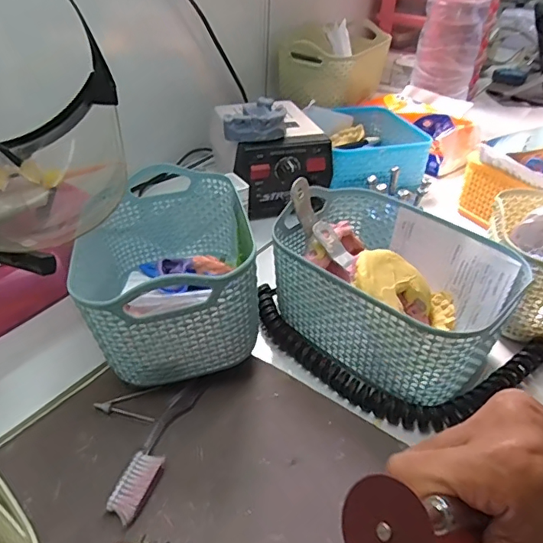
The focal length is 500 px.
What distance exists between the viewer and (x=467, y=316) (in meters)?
0.377

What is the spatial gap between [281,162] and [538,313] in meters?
0.265

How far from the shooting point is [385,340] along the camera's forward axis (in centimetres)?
31.3

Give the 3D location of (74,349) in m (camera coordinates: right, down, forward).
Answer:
(-0.140, 0.055, 0.353)

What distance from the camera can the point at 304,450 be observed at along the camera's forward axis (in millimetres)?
308

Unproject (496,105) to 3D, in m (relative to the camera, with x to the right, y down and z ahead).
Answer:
(0.402, -0.296, 0.888)

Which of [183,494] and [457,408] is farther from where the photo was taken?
[457,408]

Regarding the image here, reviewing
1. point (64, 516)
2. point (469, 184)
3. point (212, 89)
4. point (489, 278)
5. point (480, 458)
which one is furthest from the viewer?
point (212, 89)

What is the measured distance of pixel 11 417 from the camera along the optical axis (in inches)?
12.49

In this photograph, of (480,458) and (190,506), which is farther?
(190,506)

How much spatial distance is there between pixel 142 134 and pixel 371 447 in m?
0.531

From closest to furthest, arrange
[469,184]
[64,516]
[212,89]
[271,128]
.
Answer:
[64,516] → [271,128] → [469,184] → [212,89]

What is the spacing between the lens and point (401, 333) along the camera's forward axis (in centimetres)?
30.0

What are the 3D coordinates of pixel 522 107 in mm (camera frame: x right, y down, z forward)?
(436, -284, 862)

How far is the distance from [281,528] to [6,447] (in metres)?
0.170

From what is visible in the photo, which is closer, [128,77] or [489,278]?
[489,278]

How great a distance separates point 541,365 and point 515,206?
0.141 meters

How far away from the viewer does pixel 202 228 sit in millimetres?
442

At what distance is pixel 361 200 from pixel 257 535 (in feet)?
0.867

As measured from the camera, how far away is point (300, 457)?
304mm

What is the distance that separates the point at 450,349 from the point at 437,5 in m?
0.563

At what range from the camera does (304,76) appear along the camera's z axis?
2.110 feet

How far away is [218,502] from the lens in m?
0.281
